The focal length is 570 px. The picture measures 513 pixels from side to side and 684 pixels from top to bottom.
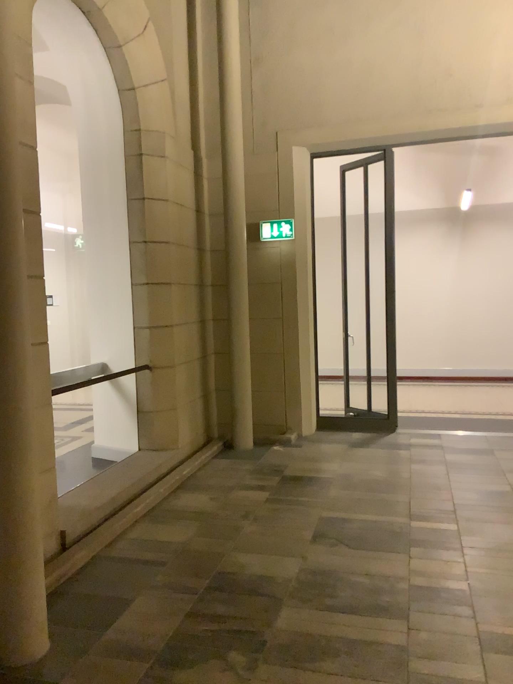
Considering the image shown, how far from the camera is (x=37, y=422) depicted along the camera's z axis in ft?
8.07

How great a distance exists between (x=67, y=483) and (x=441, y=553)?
287 centimetres

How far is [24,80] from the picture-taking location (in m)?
2.39

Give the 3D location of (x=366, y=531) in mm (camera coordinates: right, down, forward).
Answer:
(708, 1262, 3621)

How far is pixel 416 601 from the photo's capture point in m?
2.80

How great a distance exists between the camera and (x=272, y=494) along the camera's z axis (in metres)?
4.38

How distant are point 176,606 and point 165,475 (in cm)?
198

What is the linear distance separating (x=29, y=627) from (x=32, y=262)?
5.16 ft

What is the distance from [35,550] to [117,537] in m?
1.24

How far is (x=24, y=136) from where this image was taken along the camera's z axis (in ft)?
7.88

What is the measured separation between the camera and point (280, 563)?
3242mm

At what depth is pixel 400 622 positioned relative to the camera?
8.62ft

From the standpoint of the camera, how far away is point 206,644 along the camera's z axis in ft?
8.22

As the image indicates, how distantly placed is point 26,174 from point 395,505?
3192mm

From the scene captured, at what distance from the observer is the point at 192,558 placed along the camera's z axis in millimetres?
3346

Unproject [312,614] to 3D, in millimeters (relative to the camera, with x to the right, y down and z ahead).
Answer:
(274, 1340, 2709)

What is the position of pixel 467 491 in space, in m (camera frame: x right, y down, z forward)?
(1.59, 1.18, 4.24)
